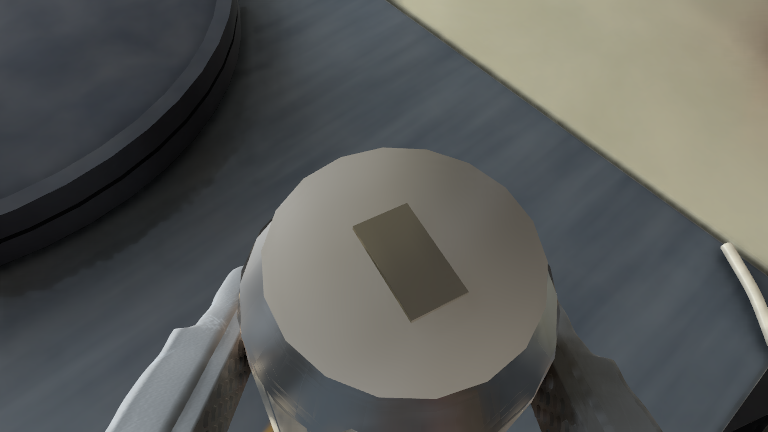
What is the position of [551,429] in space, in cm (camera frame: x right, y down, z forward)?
(3.5, 4.4, 12.3)

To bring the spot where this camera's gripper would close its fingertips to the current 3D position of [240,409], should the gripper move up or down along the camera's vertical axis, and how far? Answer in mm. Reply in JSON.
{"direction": "down", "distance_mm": 60}

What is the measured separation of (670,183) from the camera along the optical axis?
0.34 m

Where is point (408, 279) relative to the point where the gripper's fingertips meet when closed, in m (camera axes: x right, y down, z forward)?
(0.003, -0.013, -0.059)

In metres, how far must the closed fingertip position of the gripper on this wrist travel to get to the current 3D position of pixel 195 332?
0.06

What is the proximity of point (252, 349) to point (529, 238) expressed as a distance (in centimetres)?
5.7

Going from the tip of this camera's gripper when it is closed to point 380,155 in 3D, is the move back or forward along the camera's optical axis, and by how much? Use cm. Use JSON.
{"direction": "back", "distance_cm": 4.1}

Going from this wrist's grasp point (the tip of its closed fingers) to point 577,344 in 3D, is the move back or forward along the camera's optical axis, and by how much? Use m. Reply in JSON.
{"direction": "back", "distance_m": 0.033}

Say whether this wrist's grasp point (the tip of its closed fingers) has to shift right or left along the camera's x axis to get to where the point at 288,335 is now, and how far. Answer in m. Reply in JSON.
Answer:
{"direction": "left", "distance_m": 0.018}

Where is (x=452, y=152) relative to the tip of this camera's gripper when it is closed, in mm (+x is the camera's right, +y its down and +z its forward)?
(38, -62, 183)

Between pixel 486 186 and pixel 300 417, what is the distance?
0.189 ft

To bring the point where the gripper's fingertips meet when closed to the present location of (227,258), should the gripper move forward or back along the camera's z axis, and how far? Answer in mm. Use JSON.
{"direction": "forward", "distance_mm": 136}

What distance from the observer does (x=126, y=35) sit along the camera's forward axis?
14.11 inches

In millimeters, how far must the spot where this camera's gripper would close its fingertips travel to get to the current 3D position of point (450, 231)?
57

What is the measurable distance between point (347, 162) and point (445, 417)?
5.4cm

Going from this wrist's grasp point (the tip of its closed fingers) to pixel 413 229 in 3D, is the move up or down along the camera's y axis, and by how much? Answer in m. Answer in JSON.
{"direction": "up", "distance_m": 0.022}

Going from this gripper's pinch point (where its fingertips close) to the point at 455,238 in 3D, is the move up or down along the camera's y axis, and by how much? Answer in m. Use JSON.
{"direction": "up", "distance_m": 0.020}

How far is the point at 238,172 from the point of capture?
333 mm

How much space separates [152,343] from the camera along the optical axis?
0.904ft

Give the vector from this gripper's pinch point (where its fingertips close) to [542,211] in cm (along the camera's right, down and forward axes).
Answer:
(8.6, -2.7, 16.2)
